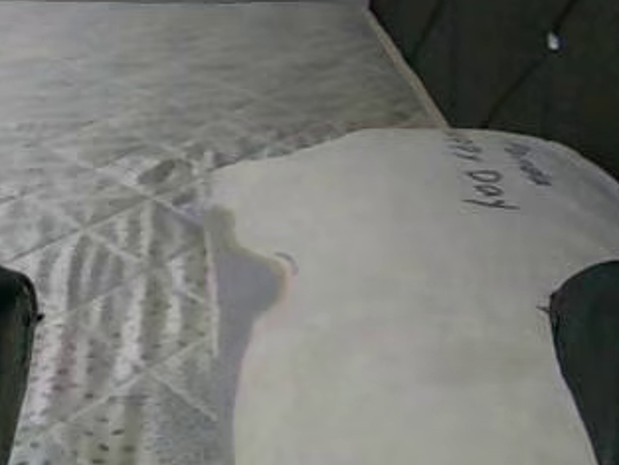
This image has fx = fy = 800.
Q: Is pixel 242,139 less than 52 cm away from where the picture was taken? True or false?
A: false
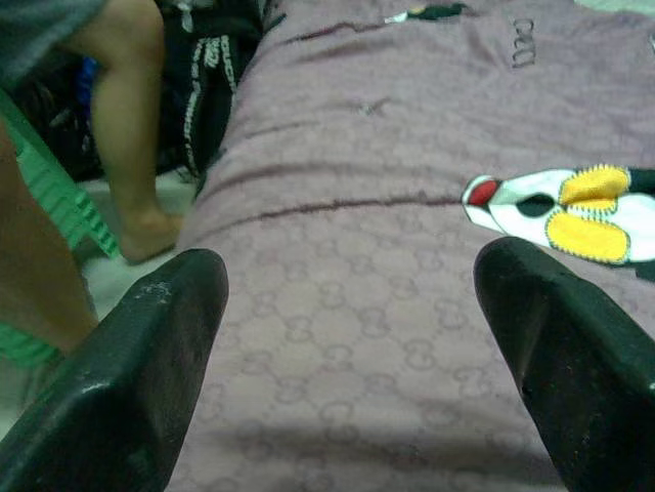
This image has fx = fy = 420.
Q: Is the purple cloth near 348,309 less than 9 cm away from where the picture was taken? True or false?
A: false
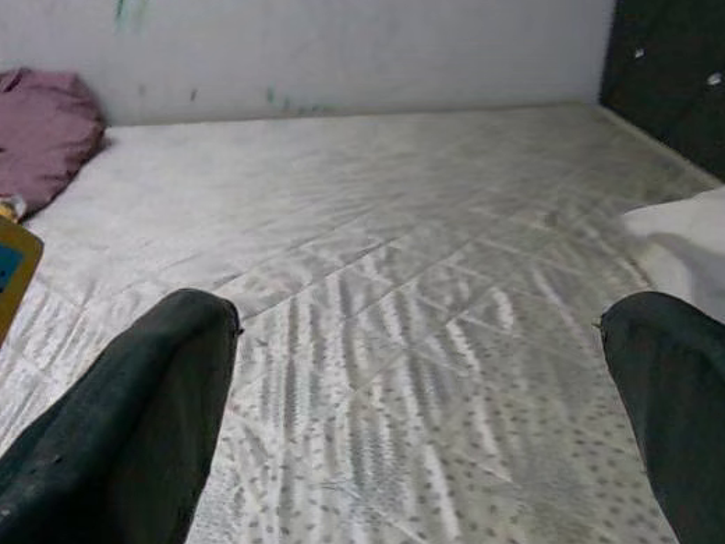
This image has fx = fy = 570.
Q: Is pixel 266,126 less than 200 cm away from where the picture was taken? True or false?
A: true
